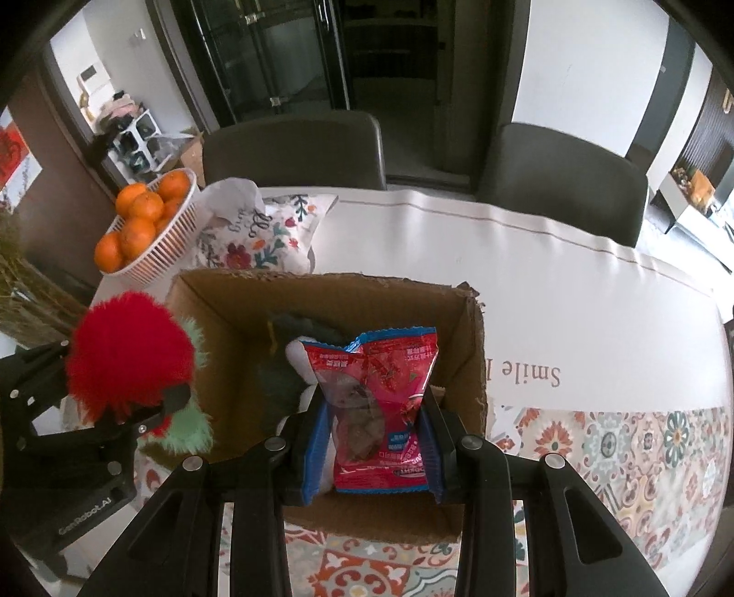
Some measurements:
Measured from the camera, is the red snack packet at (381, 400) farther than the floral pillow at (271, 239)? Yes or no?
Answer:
No.
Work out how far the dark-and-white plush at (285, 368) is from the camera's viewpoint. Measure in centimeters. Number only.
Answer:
23.7
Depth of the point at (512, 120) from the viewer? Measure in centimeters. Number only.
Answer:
84.2
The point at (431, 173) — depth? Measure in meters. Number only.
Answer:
1.408
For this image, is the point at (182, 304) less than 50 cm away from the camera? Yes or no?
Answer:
Yes.
